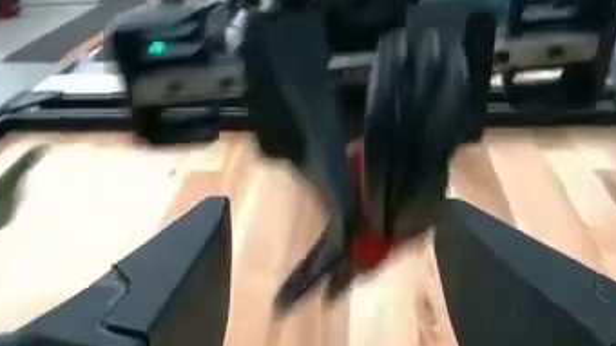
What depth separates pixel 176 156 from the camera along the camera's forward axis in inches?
24.24

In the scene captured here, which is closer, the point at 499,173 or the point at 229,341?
the point at 229,341

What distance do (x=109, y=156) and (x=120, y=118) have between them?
6.6 centimetres

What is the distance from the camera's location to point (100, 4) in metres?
4.36

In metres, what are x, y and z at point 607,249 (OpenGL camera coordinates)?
(0.226, -0.057, -0.450)

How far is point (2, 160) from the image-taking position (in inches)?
24.64

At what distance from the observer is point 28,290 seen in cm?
44.1

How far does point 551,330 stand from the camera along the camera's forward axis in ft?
0.23

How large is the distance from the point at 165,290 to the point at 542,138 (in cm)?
59.5

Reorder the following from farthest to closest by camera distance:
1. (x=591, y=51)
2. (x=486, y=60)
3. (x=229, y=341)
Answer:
(x=229, y=341) → (x=591, y=51) → (x=486, y=60)

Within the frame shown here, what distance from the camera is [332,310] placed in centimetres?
40.9

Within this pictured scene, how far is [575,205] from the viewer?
49.9cm

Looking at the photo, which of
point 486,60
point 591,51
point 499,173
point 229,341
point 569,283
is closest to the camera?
point 569,283

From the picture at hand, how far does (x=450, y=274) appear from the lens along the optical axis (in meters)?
0.10

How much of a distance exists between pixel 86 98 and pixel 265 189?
0.31 m

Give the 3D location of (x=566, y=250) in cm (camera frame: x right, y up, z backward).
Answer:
(19.4, -5.8, -45.1)

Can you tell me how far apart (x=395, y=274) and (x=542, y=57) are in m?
0.26

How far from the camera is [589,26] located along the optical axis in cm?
20.3

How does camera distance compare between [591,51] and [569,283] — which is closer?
[569,283]

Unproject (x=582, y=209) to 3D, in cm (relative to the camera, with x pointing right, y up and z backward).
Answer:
(22.9, -2.9, -49.6)

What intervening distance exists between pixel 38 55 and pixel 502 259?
12.669 ft

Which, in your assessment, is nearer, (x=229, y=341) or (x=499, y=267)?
(x=499, y=267)

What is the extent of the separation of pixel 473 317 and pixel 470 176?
0.47m
